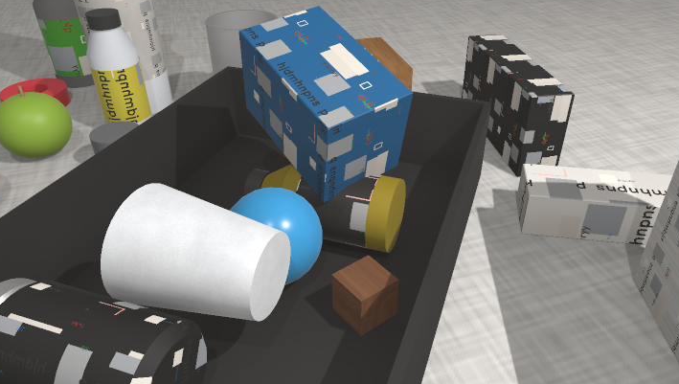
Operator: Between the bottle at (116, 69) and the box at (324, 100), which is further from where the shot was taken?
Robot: The bottle.
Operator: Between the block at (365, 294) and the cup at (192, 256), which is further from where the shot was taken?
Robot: The block.
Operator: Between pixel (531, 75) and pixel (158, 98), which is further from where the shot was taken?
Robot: Pixel (158, 98).
